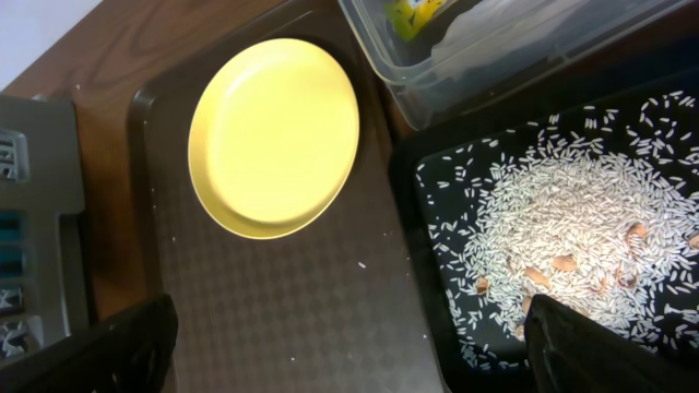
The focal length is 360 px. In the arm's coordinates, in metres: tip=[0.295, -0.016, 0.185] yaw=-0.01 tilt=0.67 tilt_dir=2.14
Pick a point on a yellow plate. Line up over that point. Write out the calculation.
Yellow plate: at (275, 131)
Going straight down, the gripper lands at: (446, 268)
Error right in the image ≈ -0.152 m
Error up in the image ≈ 0.121 m
Image right, in the arm's axes = (cos(yaw), sin(yaw)) = (cos(-0.01), sin(-0.01)) = (1.000, -0.010)
Image up, in the arm's axes = (-sin(yaw), cos(yaw)) = (0.010, 1.000)
Move = error right × image right + error up × image up = -0.152 × (1.000, -0.010) + 0.121 × (0.010, 1.000) = (-0.151, 0.123) m
Goal = tip + move = (0.295, -0.016) + (-0.151, 0.123) = (0.144, 0.107) m
Distance to move = √((-0.151)² + 0.123²) = 0.195 m
Lined up before the move (within 0.02 m)? 0.195 ≥ 0.02, so no
